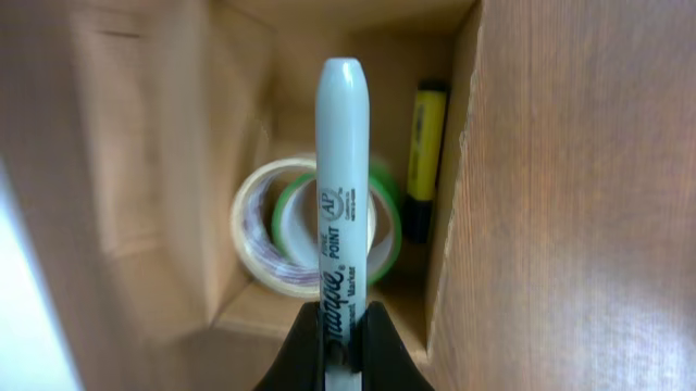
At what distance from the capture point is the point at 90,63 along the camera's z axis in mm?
287

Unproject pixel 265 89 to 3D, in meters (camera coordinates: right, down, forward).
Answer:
(-0.064, -0.081, 0.268)

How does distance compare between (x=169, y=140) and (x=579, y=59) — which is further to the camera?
(x=169, y=140)

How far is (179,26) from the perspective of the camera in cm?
26.6

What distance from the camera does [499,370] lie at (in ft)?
0.99

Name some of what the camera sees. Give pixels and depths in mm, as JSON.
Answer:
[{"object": "marker", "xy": [345, 185], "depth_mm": 77}, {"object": "yellow highlighter", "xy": [426, 142], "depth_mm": 245}]

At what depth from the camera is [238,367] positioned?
0.35 meters

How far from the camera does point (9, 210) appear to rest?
0.34 meters

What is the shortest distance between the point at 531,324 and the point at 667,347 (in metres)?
0.10

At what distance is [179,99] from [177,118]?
16mm

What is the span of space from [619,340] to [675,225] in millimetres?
100

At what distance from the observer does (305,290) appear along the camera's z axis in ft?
0.75

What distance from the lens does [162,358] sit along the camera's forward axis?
36.2 cm

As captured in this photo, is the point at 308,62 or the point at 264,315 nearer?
the point at 264,315

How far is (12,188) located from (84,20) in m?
0.18

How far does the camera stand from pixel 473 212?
26.8 cm

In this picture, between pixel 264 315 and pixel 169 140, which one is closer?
pixel 264 315

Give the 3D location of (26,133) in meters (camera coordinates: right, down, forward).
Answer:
(-0.292, -0.057, 0.315)
